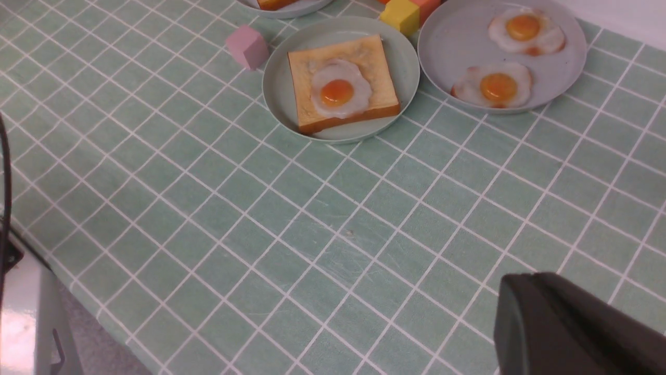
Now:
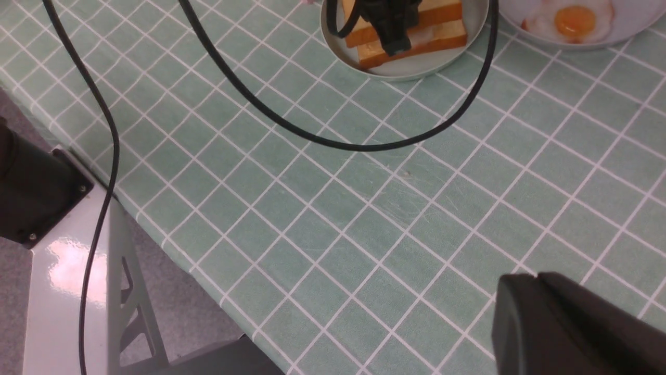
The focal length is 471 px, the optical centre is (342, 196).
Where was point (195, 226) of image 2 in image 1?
[132, 294]
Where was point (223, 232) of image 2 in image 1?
[162, 300]
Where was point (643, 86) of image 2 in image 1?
[563, 146]
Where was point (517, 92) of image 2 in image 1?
[450, 153]
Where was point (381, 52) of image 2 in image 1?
[320, 119]
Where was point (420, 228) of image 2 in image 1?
[364, 287]
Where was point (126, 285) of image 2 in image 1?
[57, 359]
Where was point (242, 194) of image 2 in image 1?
[183, 259]
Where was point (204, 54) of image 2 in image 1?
[146, 118]
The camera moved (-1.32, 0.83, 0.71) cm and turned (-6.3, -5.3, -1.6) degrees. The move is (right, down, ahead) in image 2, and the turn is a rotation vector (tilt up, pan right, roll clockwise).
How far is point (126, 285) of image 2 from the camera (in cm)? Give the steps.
Same point in image 1: (57, 359)
Lens distortion: small
Without the rotation = (57, 359) rotated by (6.3, 5.3, 1.6) degrees = (117, 290)
Shift in x = 117 - 126 = -9 px, too small to triangulate
Depth by eye: about 57.2 cm
